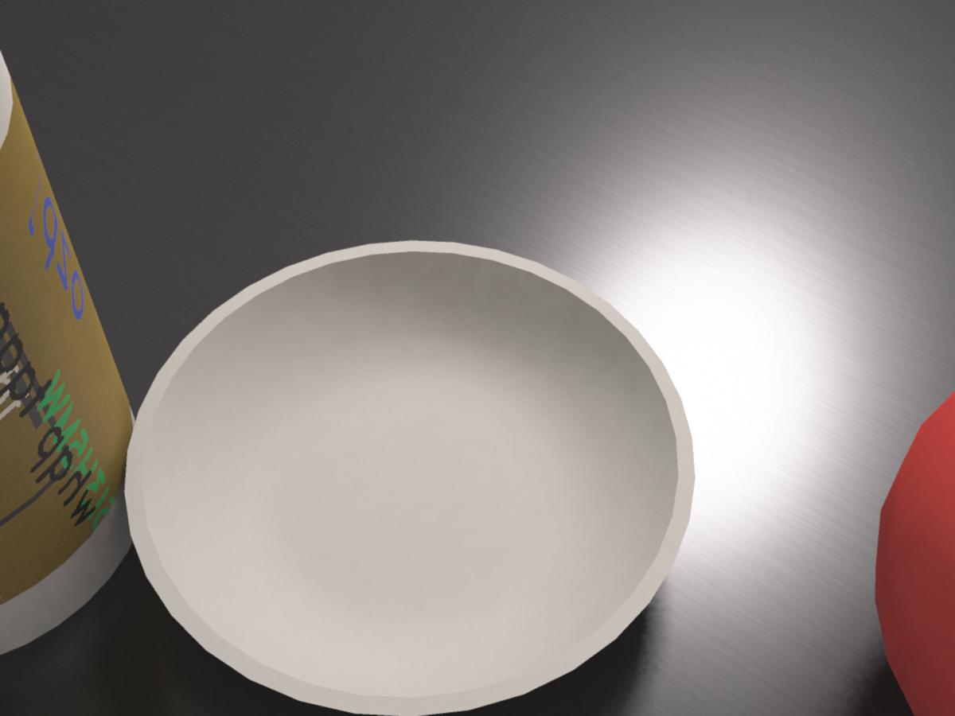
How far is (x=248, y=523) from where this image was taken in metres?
0.223

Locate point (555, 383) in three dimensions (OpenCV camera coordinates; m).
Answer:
(0.016, 0.005, 0.240)

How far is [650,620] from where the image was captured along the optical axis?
217 millimetres

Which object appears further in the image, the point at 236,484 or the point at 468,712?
the point at 236,484

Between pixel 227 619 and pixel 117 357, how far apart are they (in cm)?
7.7

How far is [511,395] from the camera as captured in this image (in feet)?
0.795

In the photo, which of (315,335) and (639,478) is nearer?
(639,478)

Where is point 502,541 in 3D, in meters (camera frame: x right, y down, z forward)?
(0.005, 0.034, 0.222)

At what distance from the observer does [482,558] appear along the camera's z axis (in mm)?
220

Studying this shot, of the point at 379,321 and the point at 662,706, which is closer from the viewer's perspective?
the point at 662,706

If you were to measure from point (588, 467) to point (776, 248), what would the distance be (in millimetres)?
79

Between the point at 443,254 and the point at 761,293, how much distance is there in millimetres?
73

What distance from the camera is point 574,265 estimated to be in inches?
10.67

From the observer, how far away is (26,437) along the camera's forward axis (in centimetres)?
18.3

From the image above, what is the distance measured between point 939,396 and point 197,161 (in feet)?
0.579

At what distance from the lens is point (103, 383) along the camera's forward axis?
204 millimetres

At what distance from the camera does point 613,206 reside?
0.928 ft
